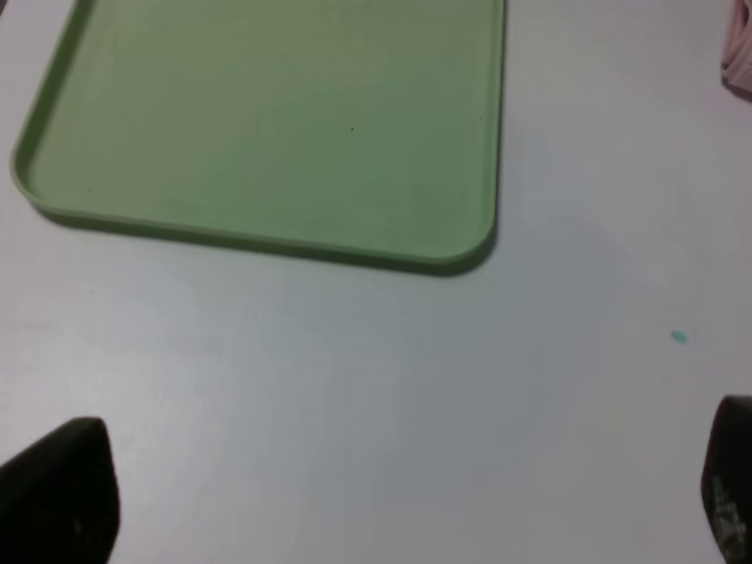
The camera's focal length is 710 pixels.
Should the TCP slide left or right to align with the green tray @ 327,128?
left
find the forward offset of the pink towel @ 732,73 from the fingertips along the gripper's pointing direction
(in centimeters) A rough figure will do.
around 34 centimeters
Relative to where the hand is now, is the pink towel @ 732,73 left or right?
right
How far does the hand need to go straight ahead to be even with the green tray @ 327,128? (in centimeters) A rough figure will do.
around 29 centimeters
